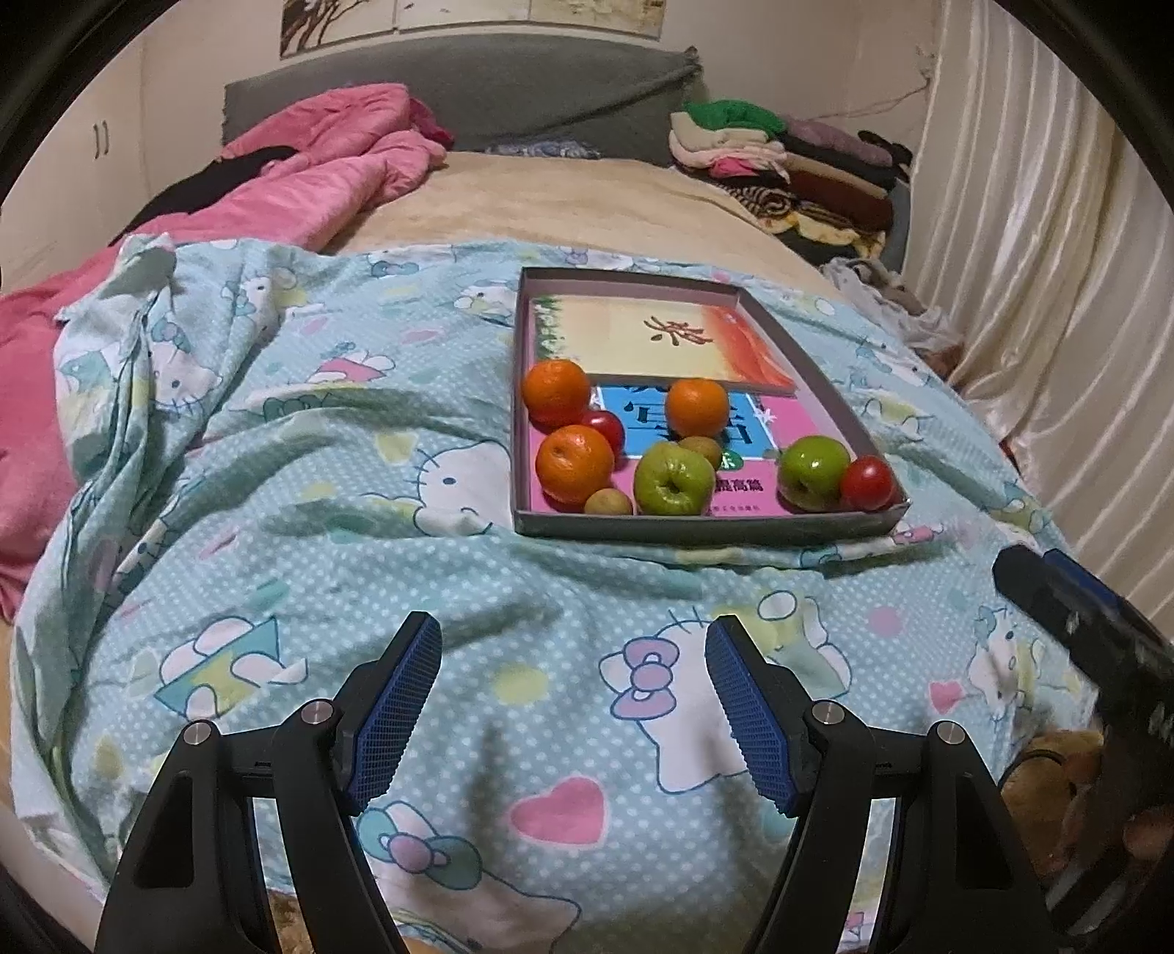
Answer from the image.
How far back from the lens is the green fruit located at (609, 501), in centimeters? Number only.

20.6

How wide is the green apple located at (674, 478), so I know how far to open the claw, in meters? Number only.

0.037

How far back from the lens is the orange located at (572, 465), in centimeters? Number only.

21.1

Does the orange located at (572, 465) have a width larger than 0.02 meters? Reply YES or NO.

YES.

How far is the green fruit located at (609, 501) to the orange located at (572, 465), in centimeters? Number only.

2.4

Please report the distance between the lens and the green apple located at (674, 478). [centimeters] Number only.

19.7

